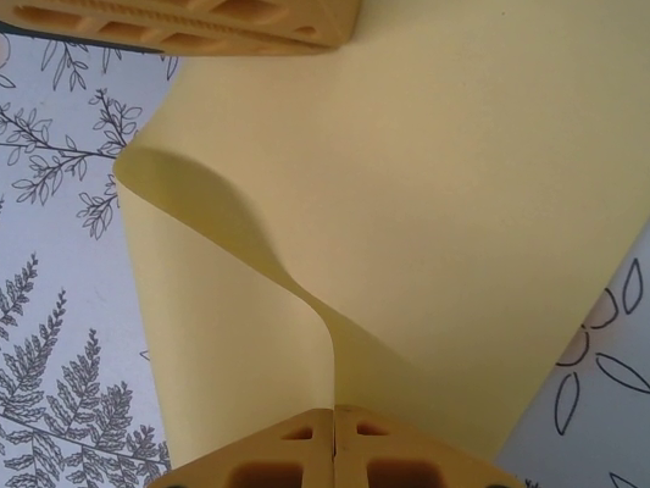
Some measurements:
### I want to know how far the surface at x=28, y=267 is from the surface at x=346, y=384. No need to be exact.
9 centimeters

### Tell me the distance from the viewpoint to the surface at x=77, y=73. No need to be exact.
12 centimeters

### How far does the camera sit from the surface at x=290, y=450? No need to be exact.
7 centimeters

